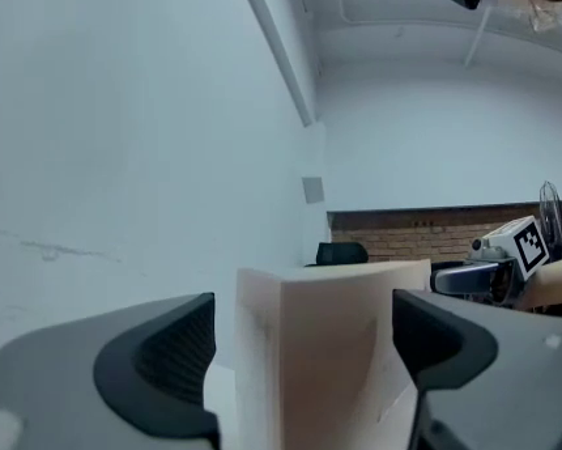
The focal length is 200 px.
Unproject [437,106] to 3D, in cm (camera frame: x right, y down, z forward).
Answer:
(151.6, -114.6, 134.7)

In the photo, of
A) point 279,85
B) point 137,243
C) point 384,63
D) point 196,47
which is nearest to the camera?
point 137,243

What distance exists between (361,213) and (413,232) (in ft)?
1.612

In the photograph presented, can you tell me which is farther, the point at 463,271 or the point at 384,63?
the point at 384,63

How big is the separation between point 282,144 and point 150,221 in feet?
2.995

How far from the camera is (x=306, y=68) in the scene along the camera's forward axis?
1398 millimetres

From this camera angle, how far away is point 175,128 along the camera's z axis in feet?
1.398

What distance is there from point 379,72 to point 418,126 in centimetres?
83.3

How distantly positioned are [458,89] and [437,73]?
0.305m

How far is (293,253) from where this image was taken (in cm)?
127.9

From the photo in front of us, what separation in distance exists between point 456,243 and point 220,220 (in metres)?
1.823

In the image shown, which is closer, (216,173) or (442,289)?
(442,289)

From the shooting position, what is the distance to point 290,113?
1252mm

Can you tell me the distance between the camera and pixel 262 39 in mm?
768

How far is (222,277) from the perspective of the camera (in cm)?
61.5

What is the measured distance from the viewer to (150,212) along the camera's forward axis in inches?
15.28

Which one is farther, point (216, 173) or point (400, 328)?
point (216, 173)

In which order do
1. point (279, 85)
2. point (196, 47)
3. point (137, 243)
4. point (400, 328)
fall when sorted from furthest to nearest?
point (279, 85) > point (196, 47) > point (137, 243) > point (400, 328)

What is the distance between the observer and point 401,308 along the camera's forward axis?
0.072 m

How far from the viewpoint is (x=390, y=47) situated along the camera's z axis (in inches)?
56.97

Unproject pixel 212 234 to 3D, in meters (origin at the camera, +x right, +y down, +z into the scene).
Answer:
(-0.201, 0.031, 0.577)

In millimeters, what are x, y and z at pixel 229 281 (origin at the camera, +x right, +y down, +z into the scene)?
(-170, 187, 646)

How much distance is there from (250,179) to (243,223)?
0.584 feet
